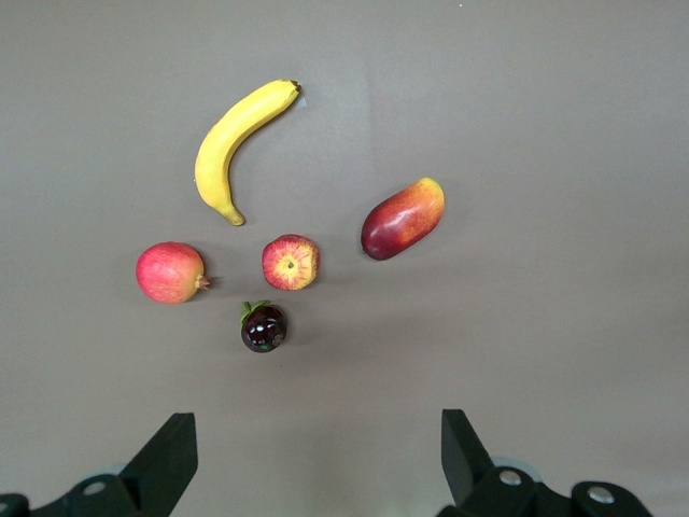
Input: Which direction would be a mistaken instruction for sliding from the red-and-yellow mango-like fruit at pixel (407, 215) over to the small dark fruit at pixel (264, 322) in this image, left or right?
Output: Right.
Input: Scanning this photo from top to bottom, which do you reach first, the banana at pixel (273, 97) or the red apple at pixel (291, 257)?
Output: The banana.
